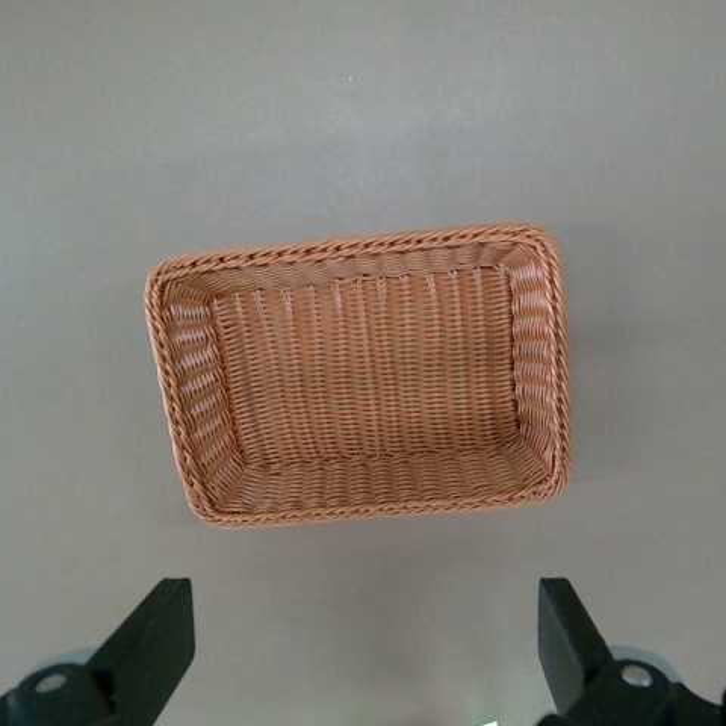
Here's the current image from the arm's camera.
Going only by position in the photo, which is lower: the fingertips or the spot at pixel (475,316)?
The fingertips.
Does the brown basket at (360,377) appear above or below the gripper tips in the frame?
Above.
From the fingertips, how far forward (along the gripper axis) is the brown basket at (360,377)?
0.387 m.
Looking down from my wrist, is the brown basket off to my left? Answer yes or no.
Yes.
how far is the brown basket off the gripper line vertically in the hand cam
Up by 0.021 m.
